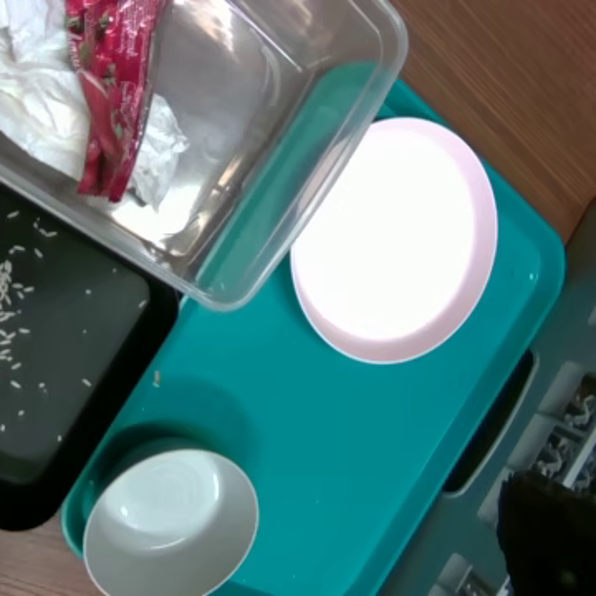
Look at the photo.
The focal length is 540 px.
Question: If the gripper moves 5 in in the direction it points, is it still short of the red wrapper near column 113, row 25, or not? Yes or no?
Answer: Yes.

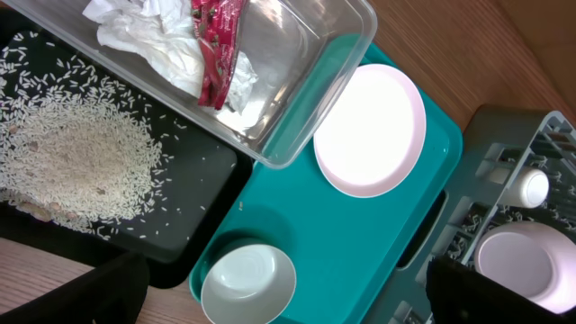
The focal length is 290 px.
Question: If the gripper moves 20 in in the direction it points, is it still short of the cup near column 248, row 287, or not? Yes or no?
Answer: No.

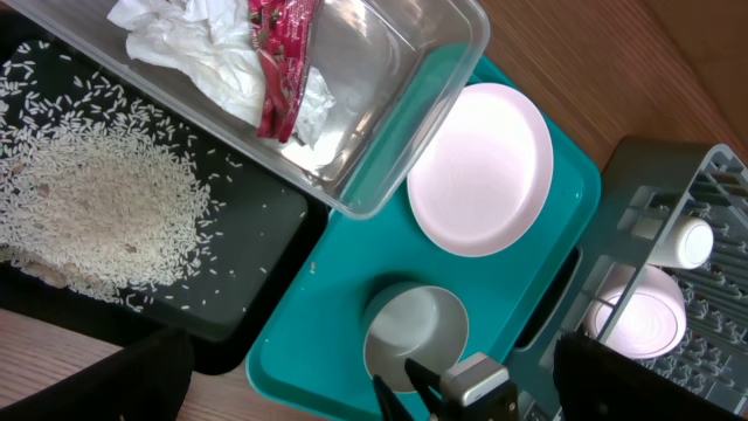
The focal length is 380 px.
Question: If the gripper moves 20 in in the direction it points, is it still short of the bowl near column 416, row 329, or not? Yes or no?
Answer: No.

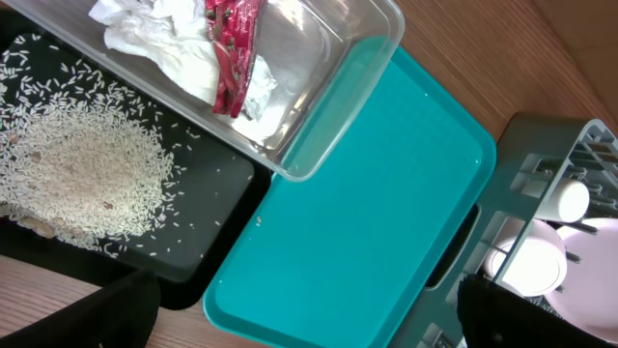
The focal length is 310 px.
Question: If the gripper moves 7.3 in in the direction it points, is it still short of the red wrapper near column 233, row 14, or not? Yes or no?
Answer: Yes.

